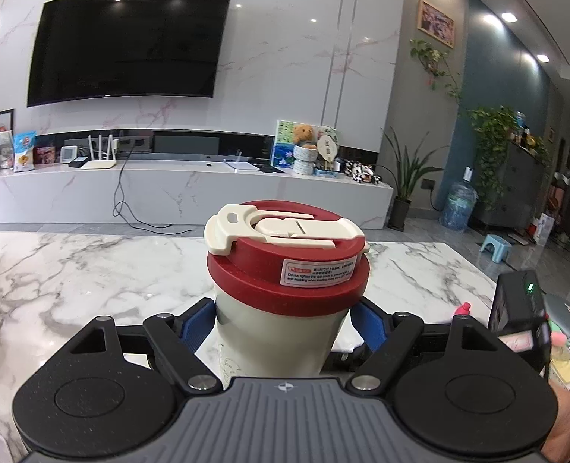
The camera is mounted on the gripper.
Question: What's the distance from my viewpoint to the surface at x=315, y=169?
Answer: 169 cm

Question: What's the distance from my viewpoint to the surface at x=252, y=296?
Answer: 10 cm

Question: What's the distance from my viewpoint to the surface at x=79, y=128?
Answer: 128 cm

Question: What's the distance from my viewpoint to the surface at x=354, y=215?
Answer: 177 cm

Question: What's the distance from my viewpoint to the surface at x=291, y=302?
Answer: 10 cm

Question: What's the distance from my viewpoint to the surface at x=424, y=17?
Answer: 153 cm

